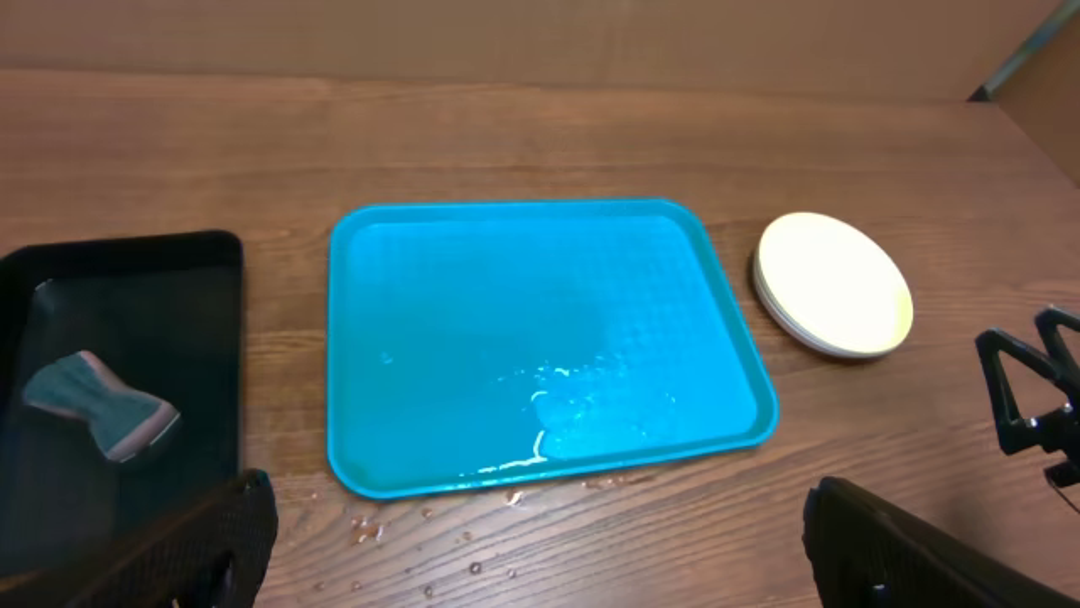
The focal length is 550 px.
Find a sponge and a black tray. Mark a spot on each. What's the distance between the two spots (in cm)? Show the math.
Sponge: at (76, 389), depth ≈ 41.8 cm
Black tray: at (129, 298), depth ≈ 48.8 cm
Offset across the image ≈ 7.2 cm
Depth offset = 48.8 − 41.8 = 7.0 cm
Total distance = √(offset across the image² + depth offset²) = √(7.2² + 7.0²) = 10.0 cm
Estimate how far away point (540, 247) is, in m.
0.60
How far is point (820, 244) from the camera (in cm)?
65.7
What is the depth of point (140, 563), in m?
0.06
